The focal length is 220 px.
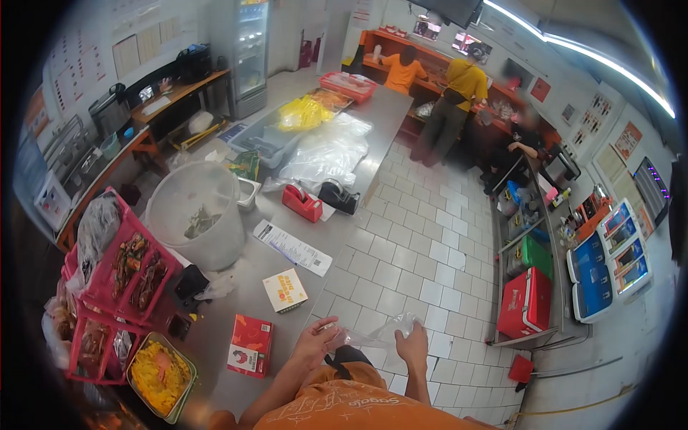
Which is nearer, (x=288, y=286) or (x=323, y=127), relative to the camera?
(x=288, y=286)

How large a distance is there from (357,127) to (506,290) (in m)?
1.790

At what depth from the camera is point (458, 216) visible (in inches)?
84.89

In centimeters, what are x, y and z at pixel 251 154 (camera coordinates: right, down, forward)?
(-41.0, -23.6, 84.0)

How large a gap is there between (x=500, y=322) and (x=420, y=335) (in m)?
1.479

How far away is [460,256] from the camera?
1.881m

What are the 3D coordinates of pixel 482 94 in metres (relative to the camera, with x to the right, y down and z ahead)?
(1.290, -1.123, 1.636)

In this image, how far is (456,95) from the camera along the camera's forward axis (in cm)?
182.2

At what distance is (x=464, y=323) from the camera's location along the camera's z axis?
4.838 feet

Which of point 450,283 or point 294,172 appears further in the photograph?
point 450,283

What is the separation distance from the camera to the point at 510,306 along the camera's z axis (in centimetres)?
129.0

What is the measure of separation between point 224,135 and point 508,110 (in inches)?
135.28

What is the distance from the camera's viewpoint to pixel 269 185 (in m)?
0.873

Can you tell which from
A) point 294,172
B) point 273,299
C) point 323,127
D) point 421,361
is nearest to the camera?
point 421,361

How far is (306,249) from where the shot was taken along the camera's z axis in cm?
75.3

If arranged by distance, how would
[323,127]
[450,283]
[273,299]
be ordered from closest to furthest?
[273,299], [323,127], [450,283]

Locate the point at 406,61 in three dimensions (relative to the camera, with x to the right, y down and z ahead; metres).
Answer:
(0.668, -1.735, 2.081)

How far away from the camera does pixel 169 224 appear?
61.1 centimetres

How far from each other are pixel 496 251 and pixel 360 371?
7.039 feet

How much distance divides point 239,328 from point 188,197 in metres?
0.480

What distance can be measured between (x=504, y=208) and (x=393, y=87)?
1.916m

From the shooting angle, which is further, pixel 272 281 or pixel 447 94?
pixel 447 94

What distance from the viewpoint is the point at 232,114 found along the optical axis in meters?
2.278
